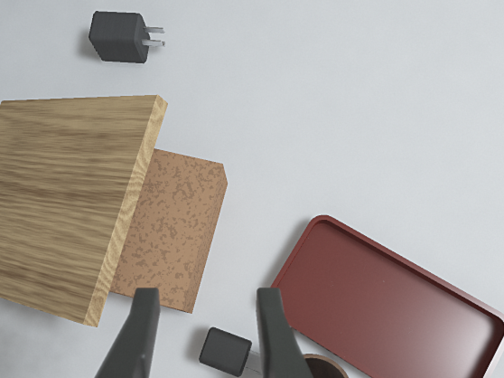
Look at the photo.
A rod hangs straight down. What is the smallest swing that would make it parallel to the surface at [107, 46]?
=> 1 deg
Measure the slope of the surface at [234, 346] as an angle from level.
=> 1 deg
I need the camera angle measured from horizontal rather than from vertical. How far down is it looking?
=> 72 deg
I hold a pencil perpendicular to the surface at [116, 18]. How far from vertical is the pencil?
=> 1 deg
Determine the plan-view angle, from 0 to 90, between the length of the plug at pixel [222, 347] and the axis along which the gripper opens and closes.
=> 20 deg
